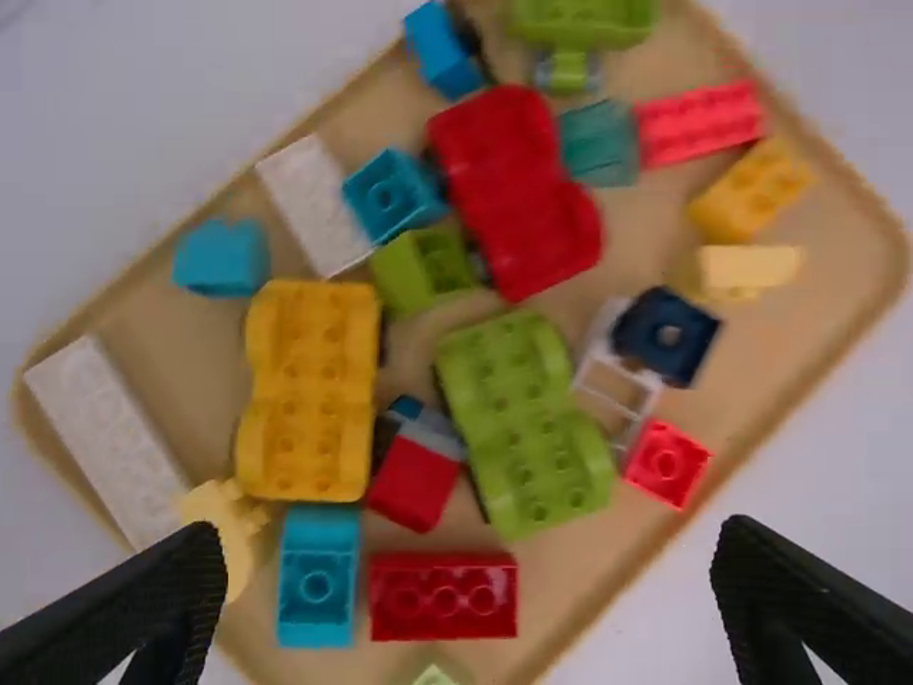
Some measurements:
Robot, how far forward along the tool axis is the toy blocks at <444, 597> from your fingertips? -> Roughly 0.102 meters
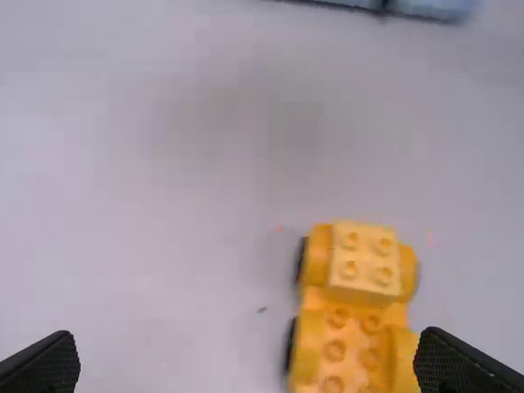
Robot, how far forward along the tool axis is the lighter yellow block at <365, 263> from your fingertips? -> Roughly 0.068 meters
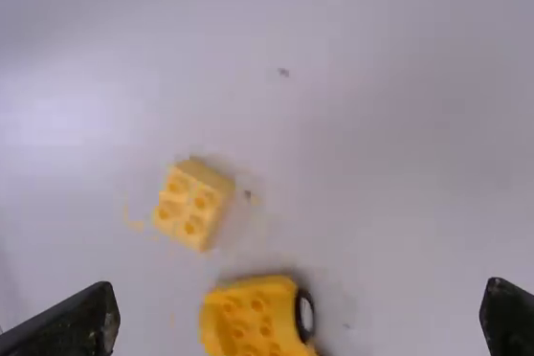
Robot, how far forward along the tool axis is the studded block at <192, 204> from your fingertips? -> Roughly 0.092 meters
